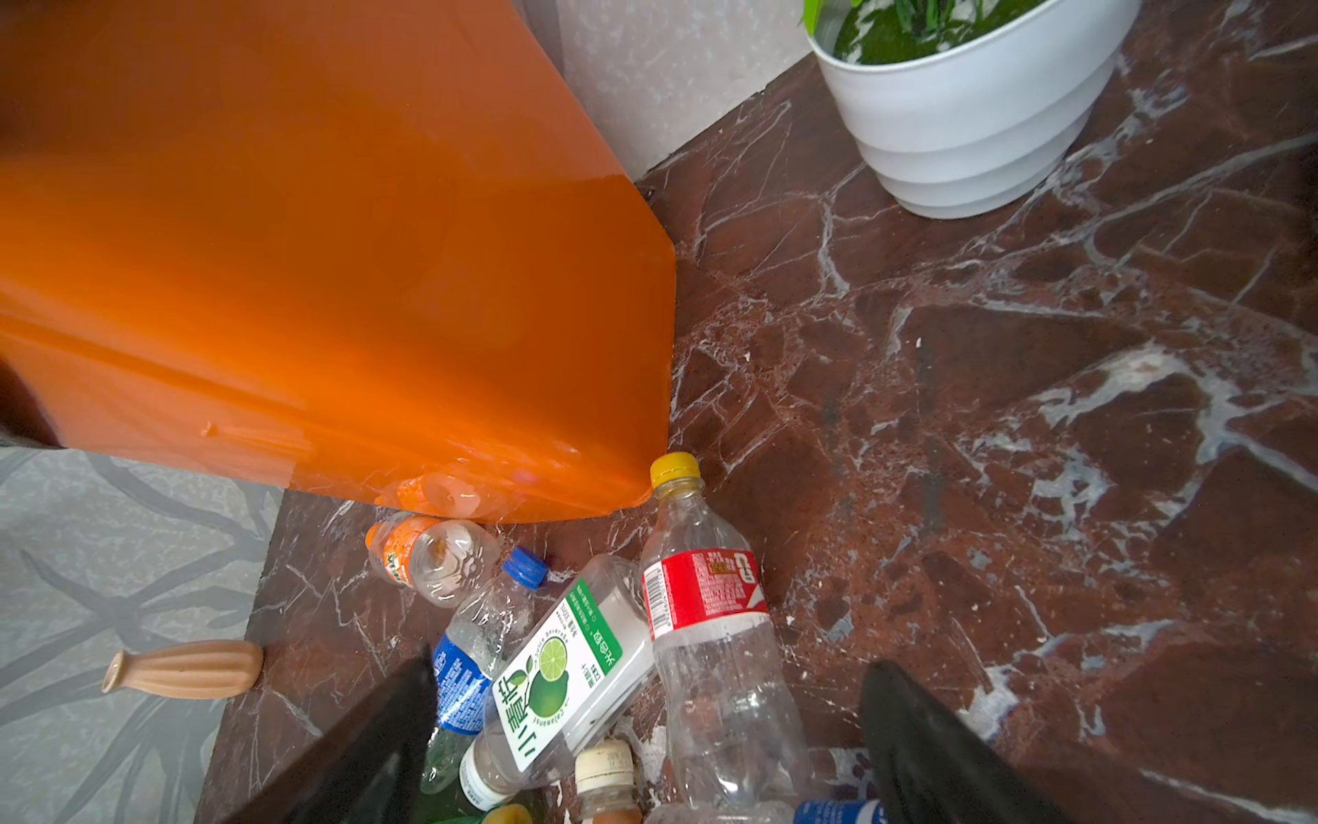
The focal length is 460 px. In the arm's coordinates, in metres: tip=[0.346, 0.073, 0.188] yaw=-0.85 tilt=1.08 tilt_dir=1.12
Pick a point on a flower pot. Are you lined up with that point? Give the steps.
Flower pot: at (963, 121)
Going straight down, the gripper lands at: (851, 675)
Offset right in the image: about 0.108 m
Offset up in the image: about 0.200 m
Image right, in the arm's axes = (cos(yaw), sin(yaw)) = (cos(-0.85), sin(-0.85)) = (0.660, -0.751)
Image up, in the arm's axes = (-sin(yaw), cos(yaw)) = (0.751, 0.660)
Move = offset right * image right + offset up * image up = 0.108 * (0.660, -0.751) + 0.200 * (0.751, 0.660) = (0.221, 0.051) m
New position = tip + move = (0.346, 0.073) + (0.221, 0.051) = (0.567, 0.124) m
Length of the move = sqrt(0.221^2 + 0.051^2) = 0.227 m
Lined up (within 0.02 m)? 0.227 >= 0.02, so no
